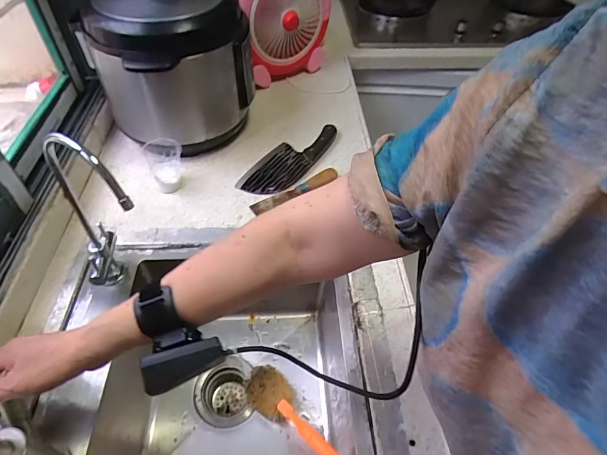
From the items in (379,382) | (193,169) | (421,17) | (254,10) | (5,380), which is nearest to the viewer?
(5,380)

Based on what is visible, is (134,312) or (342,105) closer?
(134,312)

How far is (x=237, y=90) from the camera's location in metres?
0.781

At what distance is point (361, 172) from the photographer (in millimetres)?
287

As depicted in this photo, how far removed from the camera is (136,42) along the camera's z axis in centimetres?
58.2

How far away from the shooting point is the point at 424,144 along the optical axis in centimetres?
25.6

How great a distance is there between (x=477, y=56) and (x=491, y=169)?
1177 mm

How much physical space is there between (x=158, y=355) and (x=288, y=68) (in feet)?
2.800

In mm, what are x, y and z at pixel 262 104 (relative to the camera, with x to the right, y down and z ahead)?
(-96, -292, 900)

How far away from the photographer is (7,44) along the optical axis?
77.7cm

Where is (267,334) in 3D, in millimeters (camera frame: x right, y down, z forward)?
(-68, 197, 725)

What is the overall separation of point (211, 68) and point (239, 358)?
1.675ft

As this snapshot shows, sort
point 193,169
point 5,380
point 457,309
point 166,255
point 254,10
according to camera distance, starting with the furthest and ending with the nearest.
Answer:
point 254,10 > point 193,169 > point 166,255 > point 5,380 > point 457,309

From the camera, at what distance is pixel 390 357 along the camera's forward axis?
0.520m

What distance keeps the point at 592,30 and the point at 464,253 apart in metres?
0.133

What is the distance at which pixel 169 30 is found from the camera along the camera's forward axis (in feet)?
1.945

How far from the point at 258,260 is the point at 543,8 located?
1.420 meters

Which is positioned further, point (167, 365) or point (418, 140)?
point (167, 365)

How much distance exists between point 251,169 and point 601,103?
62.6 cm

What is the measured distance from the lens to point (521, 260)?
213 millimetres

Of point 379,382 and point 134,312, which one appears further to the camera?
point 379,382

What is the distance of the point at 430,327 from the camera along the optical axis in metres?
0.278

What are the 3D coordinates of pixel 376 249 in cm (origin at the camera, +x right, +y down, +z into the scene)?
(5.8, 1.8, 31.7)
